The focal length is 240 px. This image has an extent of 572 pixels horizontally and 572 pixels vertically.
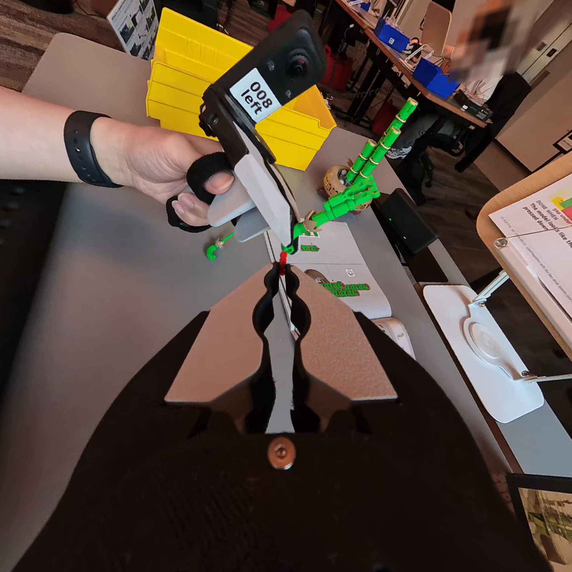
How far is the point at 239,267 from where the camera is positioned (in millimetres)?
311

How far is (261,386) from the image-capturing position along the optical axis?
0.238 ft

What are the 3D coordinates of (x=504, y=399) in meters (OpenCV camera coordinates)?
(0.331, 0.172, 0.363)

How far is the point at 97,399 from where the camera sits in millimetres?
192

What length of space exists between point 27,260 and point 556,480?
532 millimetres

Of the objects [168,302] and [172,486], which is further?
[168,302]

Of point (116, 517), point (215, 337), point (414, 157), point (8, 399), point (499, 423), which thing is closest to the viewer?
point (116, 517)

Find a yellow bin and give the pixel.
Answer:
[214,75]

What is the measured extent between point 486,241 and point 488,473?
39.7 cm

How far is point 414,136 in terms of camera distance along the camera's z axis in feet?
7.61

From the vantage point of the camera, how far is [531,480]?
24.9cm

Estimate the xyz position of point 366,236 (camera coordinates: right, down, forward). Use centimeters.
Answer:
(15.4, -9.5, 46.0)

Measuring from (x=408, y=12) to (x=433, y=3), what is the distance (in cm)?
507.9

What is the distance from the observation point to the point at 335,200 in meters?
0.14

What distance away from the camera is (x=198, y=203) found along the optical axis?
214mm

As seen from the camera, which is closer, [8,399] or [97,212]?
[8,399]

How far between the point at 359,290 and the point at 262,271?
0.28 metres

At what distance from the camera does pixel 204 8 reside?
117.1 cm
